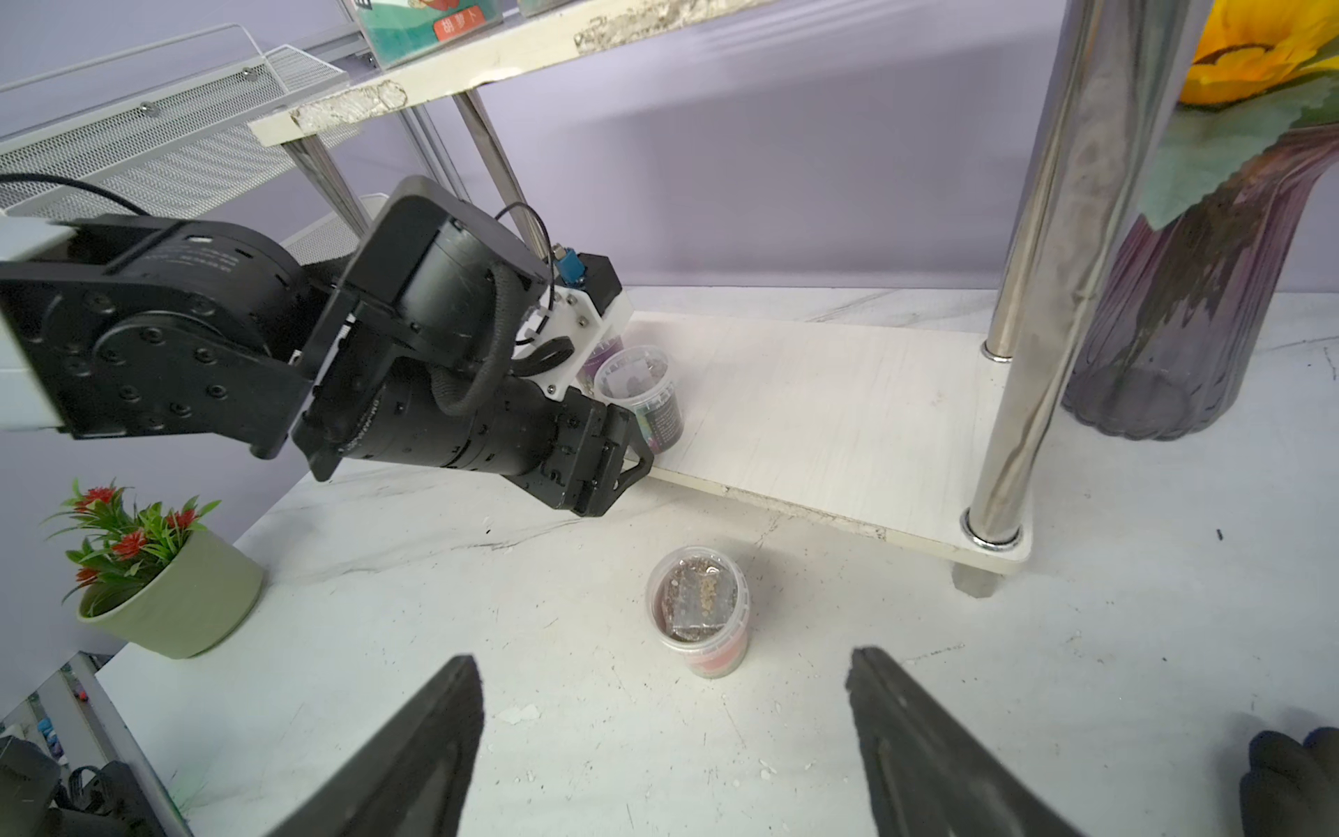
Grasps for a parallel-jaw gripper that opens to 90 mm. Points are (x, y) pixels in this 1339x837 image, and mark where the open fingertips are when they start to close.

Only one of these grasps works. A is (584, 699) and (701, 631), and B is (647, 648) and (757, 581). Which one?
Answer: B

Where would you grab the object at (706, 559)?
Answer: [[649, 650], [761, 587]]

